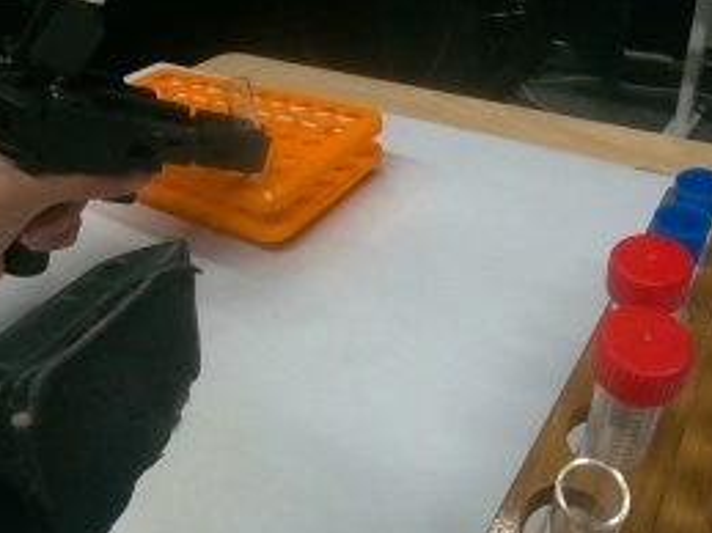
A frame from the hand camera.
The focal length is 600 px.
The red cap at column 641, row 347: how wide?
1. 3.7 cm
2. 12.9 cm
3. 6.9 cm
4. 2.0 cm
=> 4. 2.0 cm
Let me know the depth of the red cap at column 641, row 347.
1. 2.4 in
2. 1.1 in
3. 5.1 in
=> 3. 5.1 in
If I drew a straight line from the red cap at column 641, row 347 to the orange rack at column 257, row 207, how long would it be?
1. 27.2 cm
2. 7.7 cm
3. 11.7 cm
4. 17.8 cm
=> 1. 27.2 cm
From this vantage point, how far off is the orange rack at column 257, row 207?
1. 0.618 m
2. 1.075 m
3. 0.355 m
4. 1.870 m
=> 3. 0.355 m
